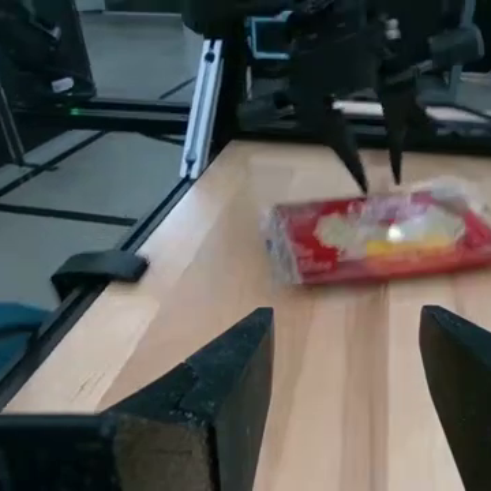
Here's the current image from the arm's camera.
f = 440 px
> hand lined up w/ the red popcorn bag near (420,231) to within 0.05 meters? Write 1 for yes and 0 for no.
0
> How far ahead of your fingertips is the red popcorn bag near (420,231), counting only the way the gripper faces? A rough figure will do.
0.21 meters.
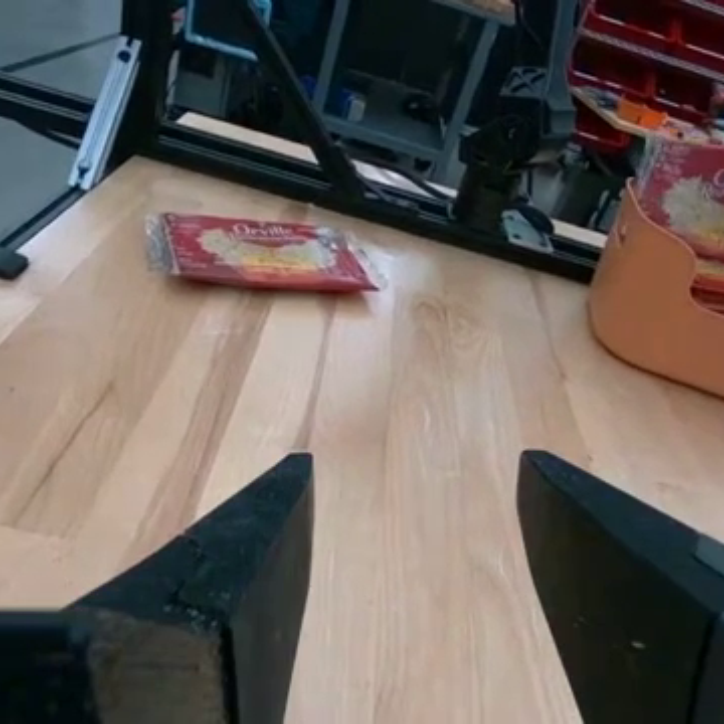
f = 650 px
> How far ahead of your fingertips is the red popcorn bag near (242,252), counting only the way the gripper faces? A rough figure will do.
0.40 meters.
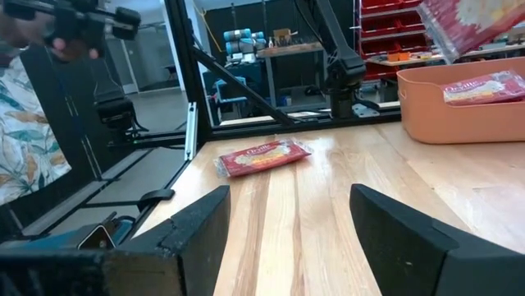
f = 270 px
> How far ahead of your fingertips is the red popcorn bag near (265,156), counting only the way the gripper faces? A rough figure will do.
0.37 meters.
